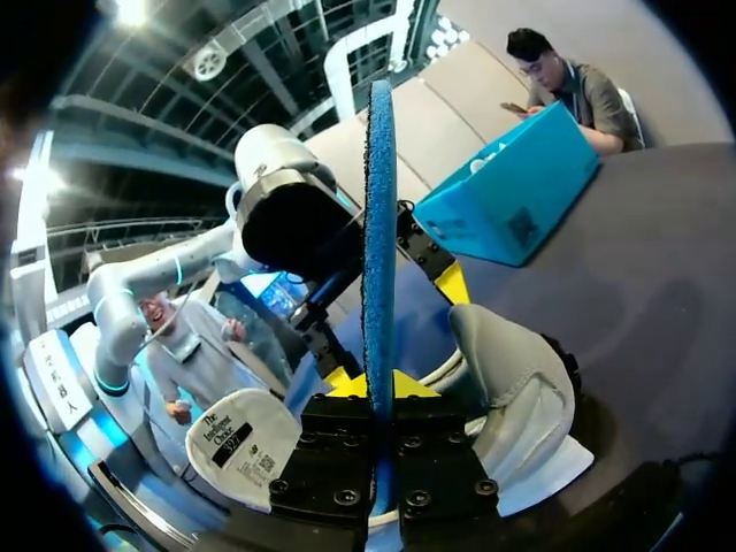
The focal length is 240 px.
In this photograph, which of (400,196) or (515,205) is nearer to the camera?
(515,205)

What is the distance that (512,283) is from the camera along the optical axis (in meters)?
0.288

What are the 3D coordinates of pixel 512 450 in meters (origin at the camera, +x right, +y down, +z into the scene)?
(0.056, 0.074, 0.077)

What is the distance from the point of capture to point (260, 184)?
131 millimetres

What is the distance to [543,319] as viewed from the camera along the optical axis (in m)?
0.201

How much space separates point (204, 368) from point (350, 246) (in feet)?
3.767

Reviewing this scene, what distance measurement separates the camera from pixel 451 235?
18.26 inches

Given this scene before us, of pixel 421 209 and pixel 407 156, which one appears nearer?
pixel 421 209

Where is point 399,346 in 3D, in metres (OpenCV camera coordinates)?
(0.026, 0.108, 0.401)

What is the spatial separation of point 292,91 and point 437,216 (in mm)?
5915

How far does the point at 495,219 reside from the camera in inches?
11.04

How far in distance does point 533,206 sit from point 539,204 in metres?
0.015

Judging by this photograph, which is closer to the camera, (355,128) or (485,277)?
(485,277)

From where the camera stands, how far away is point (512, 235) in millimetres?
285

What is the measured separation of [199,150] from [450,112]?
204.04 inches

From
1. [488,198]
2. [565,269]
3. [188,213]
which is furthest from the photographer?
[188,213]

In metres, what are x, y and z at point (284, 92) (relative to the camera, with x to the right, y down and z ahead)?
(-2.248, -4.294, 3.860)

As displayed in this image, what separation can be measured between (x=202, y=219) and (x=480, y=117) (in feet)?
22.183

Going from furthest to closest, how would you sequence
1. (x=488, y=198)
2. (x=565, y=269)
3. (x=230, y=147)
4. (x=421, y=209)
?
(x=230, y=147) → (x=421, y=209) → (x=488, y=198) → (x=565, y=269)

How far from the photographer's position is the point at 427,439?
0.066 meters

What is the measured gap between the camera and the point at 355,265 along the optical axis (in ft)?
0.628

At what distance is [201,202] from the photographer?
191.57 inches

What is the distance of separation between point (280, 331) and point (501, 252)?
229.4 cm
